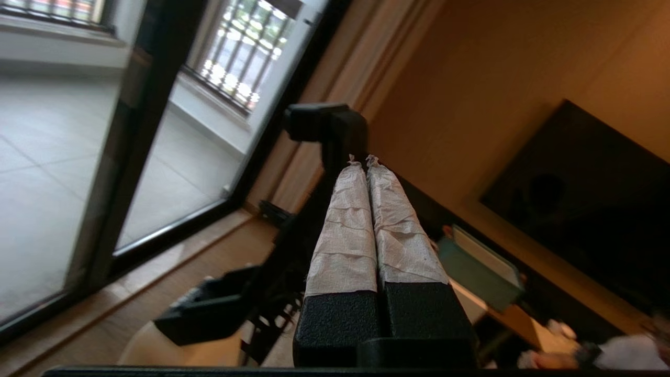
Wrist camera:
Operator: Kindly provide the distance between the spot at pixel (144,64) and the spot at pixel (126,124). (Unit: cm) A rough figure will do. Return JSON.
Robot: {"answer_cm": 18}
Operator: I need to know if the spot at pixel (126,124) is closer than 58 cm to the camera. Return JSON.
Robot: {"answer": false}
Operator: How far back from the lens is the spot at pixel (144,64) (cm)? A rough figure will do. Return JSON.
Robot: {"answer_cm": 85}
